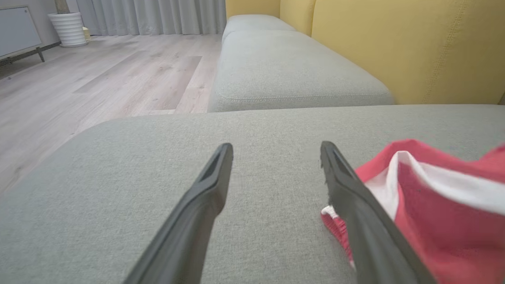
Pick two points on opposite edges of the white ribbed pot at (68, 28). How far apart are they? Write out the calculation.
Real span ≈ 28.5 cm
Endpoints: (57, 32), (82, 25)
Apparent span = sqrt((82 - 57)^2 + (32 - 25)^2) = 26 px
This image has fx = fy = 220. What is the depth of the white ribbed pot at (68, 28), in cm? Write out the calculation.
Distance from the camera = focal length * real span / apparent span = 220 * 28.5 / 26 = 241.2 cm
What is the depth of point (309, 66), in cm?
73.3
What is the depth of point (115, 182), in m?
0.269
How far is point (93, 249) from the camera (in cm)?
19.7
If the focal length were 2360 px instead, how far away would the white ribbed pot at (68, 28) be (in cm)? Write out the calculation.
Distance from the camera = focal length * real span / apparent span = 2360 * 28.5 / 26 = 2586.9 cm
